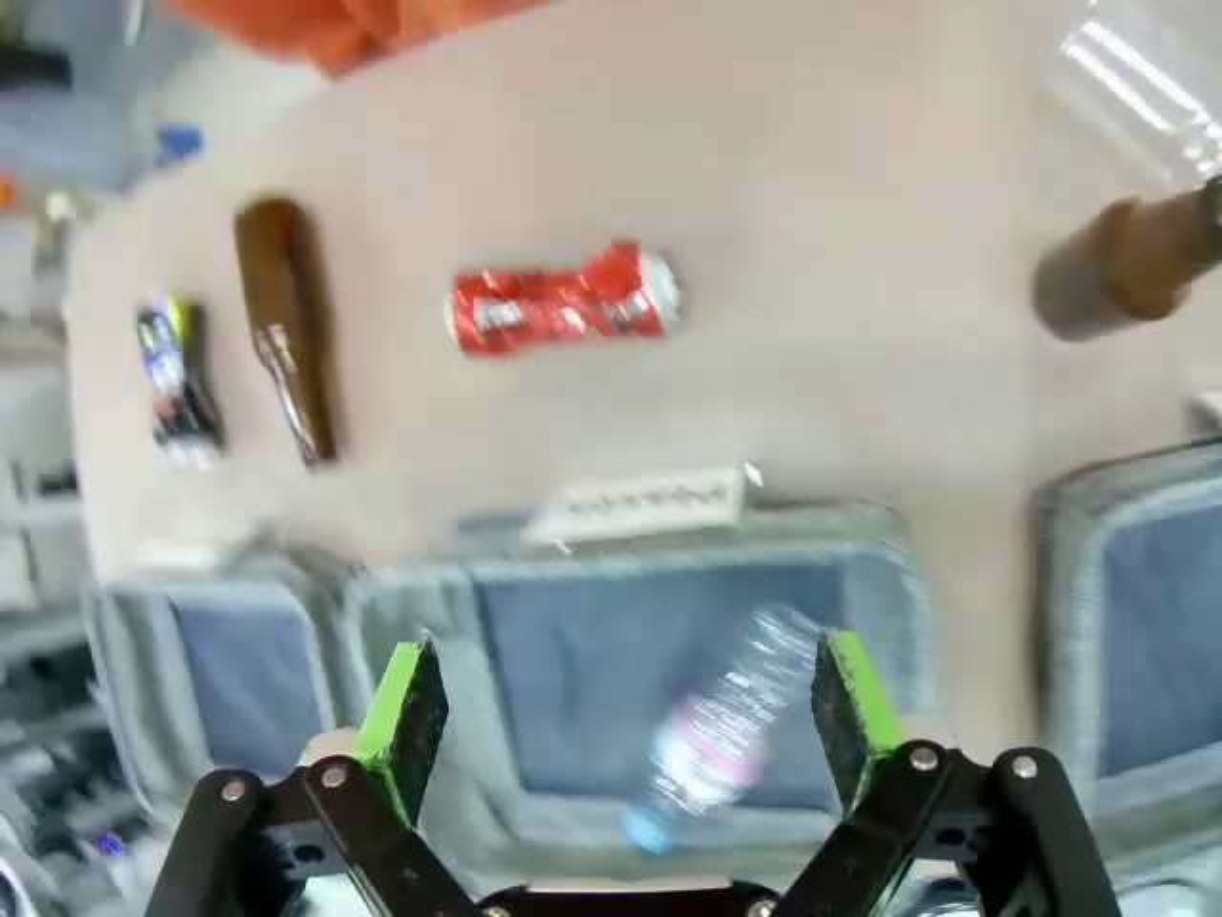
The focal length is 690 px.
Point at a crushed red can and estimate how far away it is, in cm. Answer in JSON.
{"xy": [564, 306], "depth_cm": 36.1}
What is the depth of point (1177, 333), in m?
0.30
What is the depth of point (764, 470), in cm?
37.9
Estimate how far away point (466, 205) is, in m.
0.42
